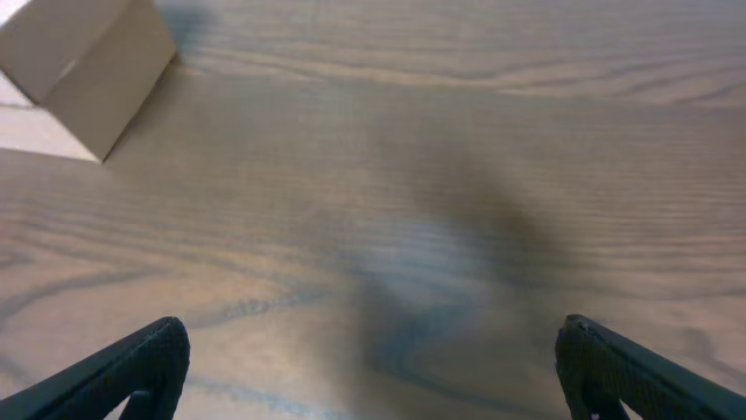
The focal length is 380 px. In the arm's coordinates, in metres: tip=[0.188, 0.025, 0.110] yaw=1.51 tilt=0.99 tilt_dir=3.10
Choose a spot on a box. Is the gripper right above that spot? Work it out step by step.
Box: at (86, 48)
Where the gripper would land: (375, 397)
Offset right in the picture ≈ -0.193 m
Offset up in the picture ≈ 0.203 m
Picture right, in the arm's axes = (cos(yaw), sin(yaw)) = (cos(1.51), sin(1.51)) = (0.061, 0.998)
Picture up, in the arm's axes = (-sin(yaw), cos(yaw)) = (-0.998, 0.061)
Move = offset right × picture right + offset up × picture up = -0.193 × (0.061, 0.998) + 0.203 × (-0.998, 0.061) = (-0.214, -0.180) m
New position = tip + move = (0.188, 0.025) + (-0.214, -0.180) = (-0.026, -0.155) m
Distance to move = √((-0.214)² + (-0.180)²) = 0.280 m
Lined up (within 0.02 m)? 0.280 ≥ 0.02, so no
